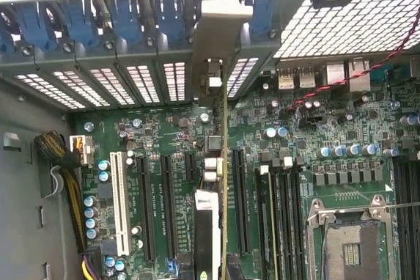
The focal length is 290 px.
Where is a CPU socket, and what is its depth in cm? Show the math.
Location: (351, 251)
Endpoints: (308, 253), (393, 247)
Apparent size = sqrt((393 - 308)**2 + (253 - 247)**2) = 85 px
Real size ~ 7.7 cm
Depth = focal length * real size / apparent size = 290 * 7.7 / 85 = 26.3 cm
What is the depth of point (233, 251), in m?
0.25
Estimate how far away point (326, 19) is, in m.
0.16
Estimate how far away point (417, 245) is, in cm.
25.3
